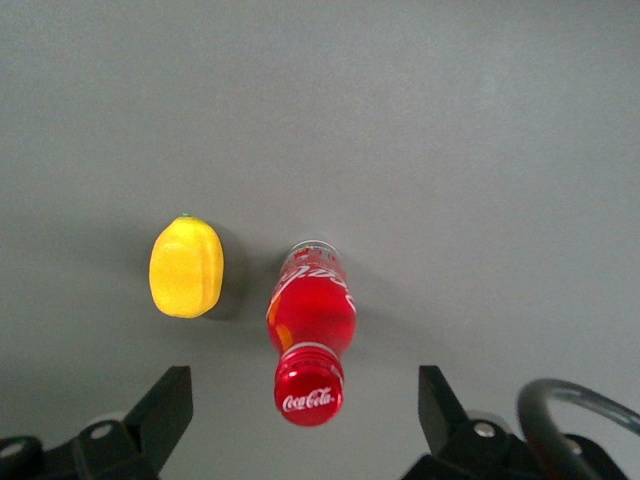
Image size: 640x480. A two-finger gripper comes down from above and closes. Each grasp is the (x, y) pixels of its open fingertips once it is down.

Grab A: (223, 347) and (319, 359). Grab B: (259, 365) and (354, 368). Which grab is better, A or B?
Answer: B

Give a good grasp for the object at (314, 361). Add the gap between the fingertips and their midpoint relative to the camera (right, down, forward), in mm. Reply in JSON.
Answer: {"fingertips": [[252, 357], [363, 356]], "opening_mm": 47, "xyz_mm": [-7, 50, 166]}

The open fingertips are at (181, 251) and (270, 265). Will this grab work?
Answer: No

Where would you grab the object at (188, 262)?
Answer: [[149, 256], [239, 268]]

